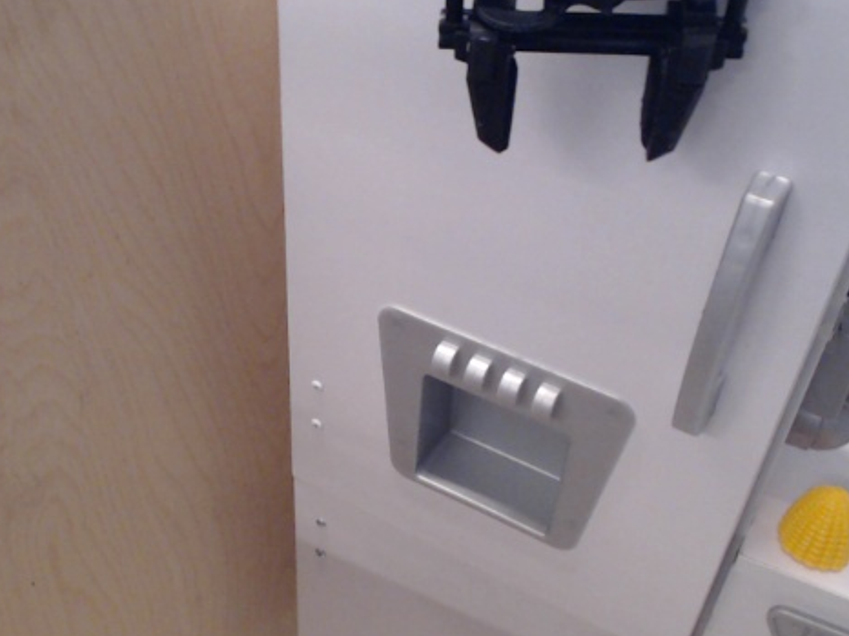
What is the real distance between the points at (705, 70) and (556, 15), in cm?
5.3
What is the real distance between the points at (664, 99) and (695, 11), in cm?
3.0
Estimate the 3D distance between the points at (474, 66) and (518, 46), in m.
0.017
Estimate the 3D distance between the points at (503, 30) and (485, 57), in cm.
1.1
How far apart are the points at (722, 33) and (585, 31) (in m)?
0.044
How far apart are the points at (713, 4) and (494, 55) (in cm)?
7.2
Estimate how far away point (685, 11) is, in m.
0.363
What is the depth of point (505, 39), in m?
0.373
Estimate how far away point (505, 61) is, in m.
0.376
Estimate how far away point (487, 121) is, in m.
0.398
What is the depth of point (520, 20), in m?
0.379
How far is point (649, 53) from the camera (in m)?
0.376
